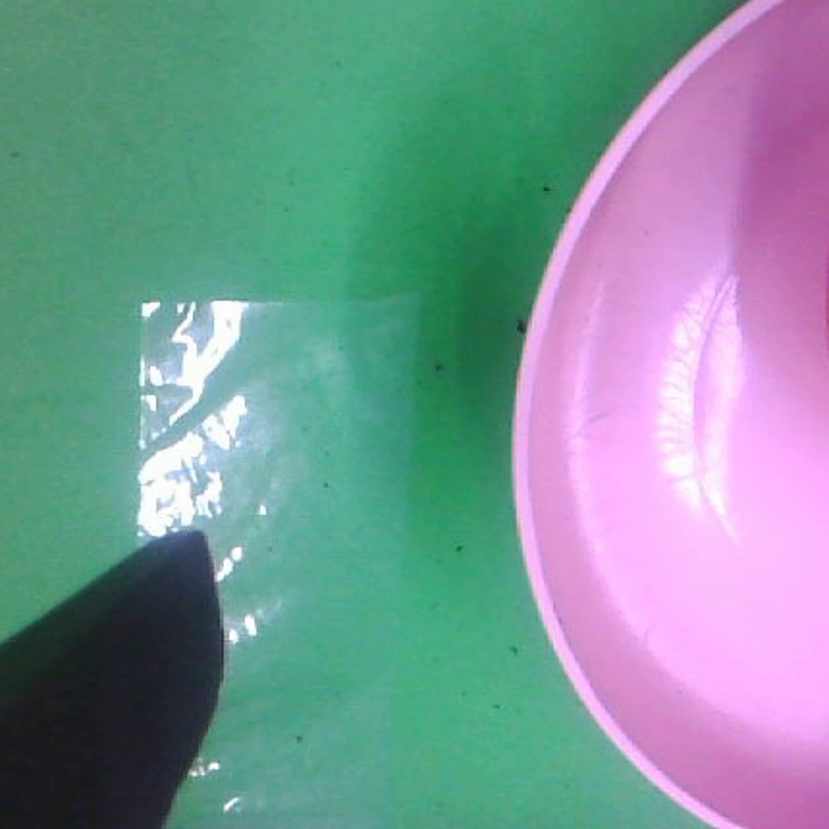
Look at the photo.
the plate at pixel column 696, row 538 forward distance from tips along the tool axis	0.091 m
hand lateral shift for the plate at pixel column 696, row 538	Right 0.034 m
